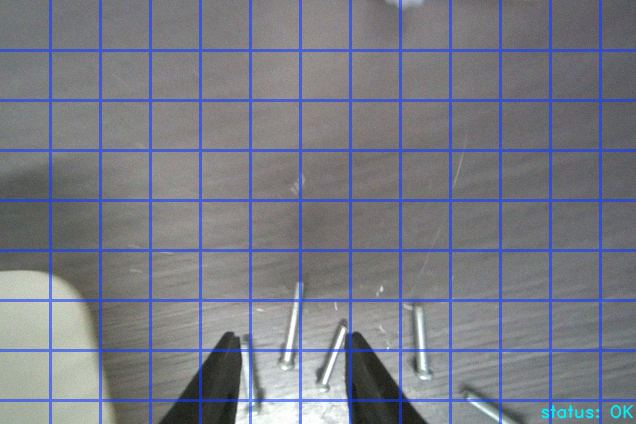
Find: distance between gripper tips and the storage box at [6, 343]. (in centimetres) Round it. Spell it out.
Nineteen centimetres.
